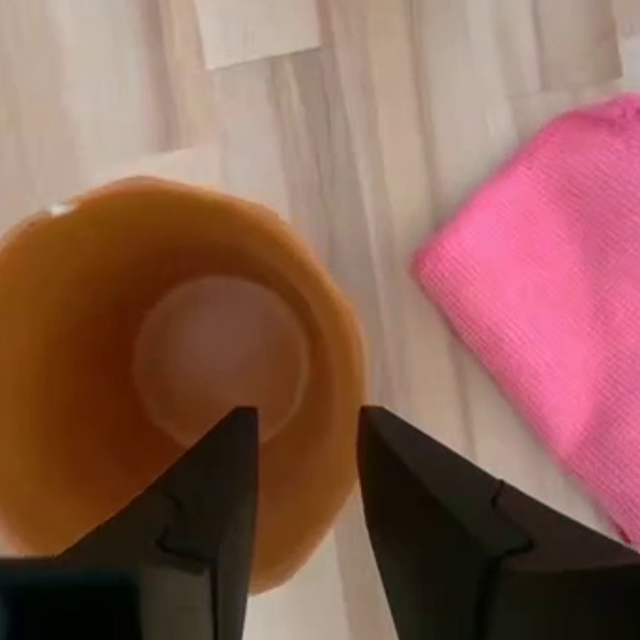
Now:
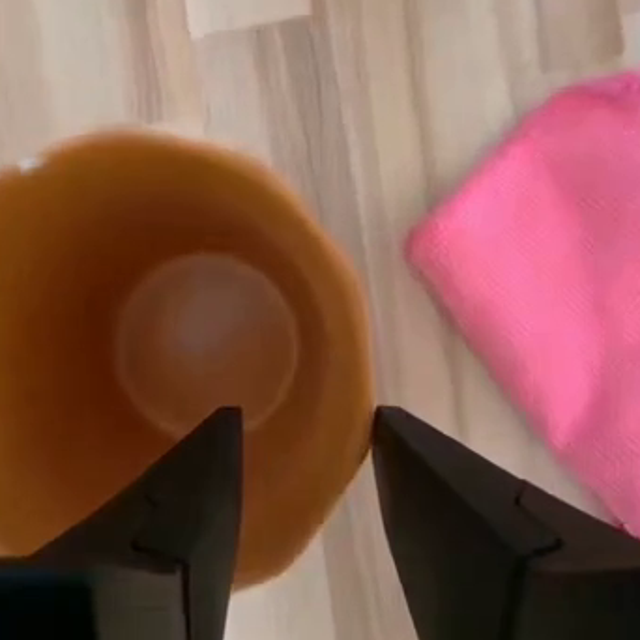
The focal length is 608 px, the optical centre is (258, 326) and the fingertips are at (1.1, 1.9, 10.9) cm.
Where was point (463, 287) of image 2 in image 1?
[468, 304]
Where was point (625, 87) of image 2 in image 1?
[621, 111]
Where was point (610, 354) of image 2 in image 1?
[611, 368]
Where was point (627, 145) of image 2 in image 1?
[624, 167]
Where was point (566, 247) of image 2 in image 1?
[565, 267]
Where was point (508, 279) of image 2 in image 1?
[511, 297]
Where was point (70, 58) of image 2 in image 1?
[94, 91]
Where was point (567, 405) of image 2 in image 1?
[571, 416]
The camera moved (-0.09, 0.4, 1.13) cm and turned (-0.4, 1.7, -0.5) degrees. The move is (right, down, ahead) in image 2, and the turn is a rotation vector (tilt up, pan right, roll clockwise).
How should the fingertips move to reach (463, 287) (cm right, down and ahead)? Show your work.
Match in image 1: (468, 304)
Lens distortion: small
Corrected for the turn = (468, 304) rotated by (0.4, -1.7, 0.5) degrees = (448, 302)
Parallax in x = 448 - 463 = -15 px
Pixels from centre = 448 - 258 = 190 px
Depth = (focal length * move right - pixels from centre * move ahead) / parallax = (608 * (-0.09) - 190 * 1.13) / (-15) = (-54.72 - 214.7) / (-15) = -269.42 / (-15) = 18.0 cm
Right of the camera = (x - centre x) * depth / focal length = (463 - 258) * 18.0 / 608 = 6.1 cm
Down from the camera = (y - centre y) * depth / focal length = (287 - 326) * 18.0 / 608 = -1.2 cm
Offset = (right, down, depth) - fingertips = (6.1, -1.2, 18.0) - (1.1, 1.9, 10.9) = (5.0, -3.1, 7.1) cm
If I closed now, would that point be between the fingertips? no
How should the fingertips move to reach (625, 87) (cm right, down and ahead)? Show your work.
Match in image 1: (621, 111)
Lens distortion: small
Corrected for the turn = (621, 111) rotated by (0.4, -1.7, 0.5) degrees = (600, 113)
Parallax in y = 113 - 87 = 26 px
Pixels from centre = 113 - 326 = -213 px
Depth = (focal length * move down - pixels from centre * move ahead) / parallax = (608 * 0.4 - (-213) * 1.13) / 26 = (243.2 - (-240.69)) / 26 = 483.89 / 26 = 18.6 cm
Right of the camera ≈ 11.4 cm
Down from the camera ≈ -7.4 cm
Offset = (right, down, depth) - fingertips = (11.4, -7.4, 18.6) - (1.1, 1.9, 10.9) = (10.3, -9.3, 7.7) cm
If I closed now, would that point be between the fingertips? no
